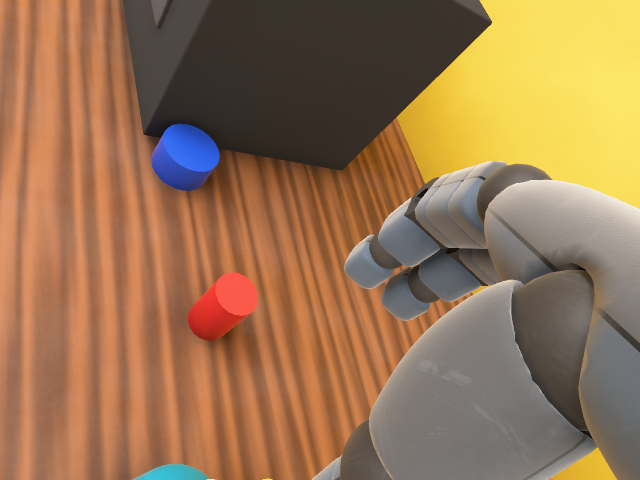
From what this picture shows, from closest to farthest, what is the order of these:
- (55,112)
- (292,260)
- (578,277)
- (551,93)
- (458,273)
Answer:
(578,277) < (458,273) < (55,112) < (292,260) < (551,93)

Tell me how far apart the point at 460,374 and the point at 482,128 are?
976mm

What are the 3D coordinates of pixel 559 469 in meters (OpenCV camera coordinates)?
(0.034, 0.033, 0.070)

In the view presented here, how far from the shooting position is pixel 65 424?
0.295m

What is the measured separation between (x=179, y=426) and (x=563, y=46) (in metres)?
0.868

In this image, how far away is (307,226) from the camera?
1.658ft

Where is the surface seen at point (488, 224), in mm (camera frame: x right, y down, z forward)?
(35, -3, 99)

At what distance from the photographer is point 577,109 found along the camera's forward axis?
0.823 meters

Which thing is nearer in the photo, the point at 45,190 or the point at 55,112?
the point at 45,190

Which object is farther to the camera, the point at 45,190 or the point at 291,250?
the point at 291,250

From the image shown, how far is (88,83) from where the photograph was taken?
0.434 meters

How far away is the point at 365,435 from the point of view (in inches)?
3.45

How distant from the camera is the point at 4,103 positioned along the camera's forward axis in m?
0.377

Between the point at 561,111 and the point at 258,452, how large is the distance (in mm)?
775

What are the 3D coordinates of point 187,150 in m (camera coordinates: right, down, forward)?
(-0.115, -0.078, 0.421)

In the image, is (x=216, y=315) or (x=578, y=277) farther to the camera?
(x=216, y=315)

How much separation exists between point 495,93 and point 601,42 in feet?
0.642

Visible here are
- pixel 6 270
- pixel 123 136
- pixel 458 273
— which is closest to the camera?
pixel 458 273

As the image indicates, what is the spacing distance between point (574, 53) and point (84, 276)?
849 mm

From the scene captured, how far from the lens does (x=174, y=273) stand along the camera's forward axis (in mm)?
389

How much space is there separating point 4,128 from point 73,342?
17.7 cm

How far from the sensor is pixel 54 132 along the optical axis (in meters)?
0.390

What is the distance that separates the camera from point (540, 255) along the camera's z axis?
0.079m
